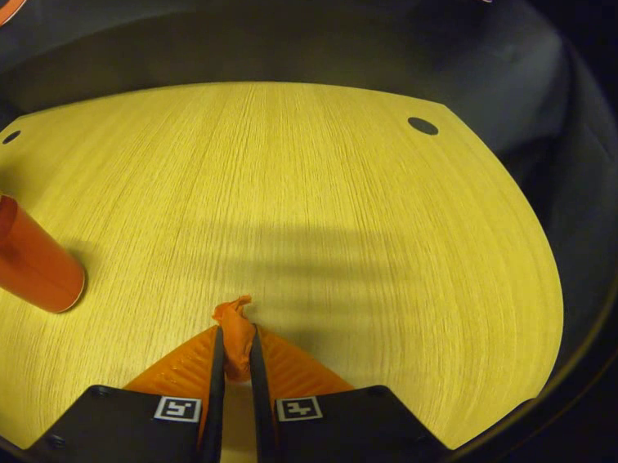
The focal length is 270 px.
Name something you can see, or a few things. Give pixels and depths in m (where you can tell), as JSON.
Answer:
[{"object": "crumpled paper", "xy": [233, 322]}, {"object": "bare desktop", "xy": [285, 192], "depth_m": 0.240}, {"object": "pop can", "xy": [19, 253], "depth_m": 0.077}]

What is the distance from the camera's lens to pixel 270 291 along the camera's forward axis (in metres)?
0.181

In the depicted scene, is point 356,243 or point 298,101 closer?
point 356,243

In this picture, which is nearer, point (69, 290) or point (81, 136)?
point (69, 290)

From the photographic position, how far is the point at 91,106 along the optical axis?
31.4 centimetres

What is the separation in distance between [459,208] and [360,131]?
17.0 centimetres

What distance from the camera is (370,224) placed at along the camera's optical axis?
23.2cm

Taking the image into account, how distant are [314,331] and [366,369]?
5.1 centimetres

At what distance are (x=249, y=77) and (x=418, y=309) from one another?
0.461 metres

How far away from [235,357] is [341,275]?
112 mm

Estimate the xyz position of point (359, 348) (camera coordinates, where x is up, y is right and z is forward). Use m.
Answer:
(-0.092, 0.040, 0.166)

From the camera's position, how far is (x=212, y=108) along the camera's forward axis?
1.065 ft

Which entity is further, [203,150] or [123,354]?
[203,150]

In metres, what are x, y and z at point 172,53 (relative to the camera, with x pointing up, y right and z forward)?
(0.345, -0.206, 0.297)

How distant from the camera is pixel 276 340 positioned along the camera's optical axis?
12.1cm

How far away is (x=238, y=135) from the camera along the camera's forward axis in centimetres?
28.7

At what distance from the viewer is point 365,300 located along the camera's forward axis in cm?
18.8

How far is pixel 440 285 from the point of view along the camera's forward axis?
0.672 feet
